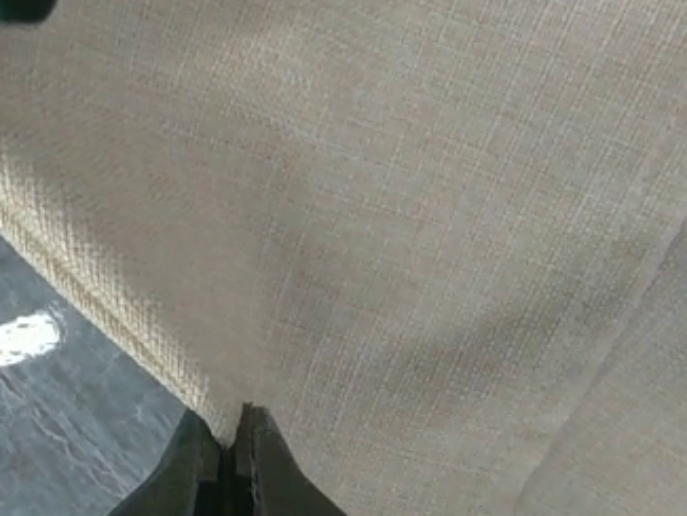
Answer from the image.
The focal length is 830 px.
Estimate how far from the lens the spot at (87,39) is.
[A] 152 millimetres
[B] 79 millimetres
[A]
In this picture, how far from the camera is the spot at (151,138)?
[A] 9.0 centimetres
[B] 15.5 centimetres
[B]
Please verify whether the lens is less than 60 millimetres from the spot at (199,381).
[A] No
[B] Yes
[A]
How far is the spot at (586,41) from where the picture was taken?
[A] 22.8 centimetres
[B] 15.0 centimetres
[B]
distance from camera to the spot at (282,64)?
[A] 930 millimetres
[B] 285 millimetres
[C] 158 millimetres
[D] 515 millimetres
[C]
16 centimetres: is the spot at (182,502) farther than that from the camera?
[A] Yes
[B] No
[B]
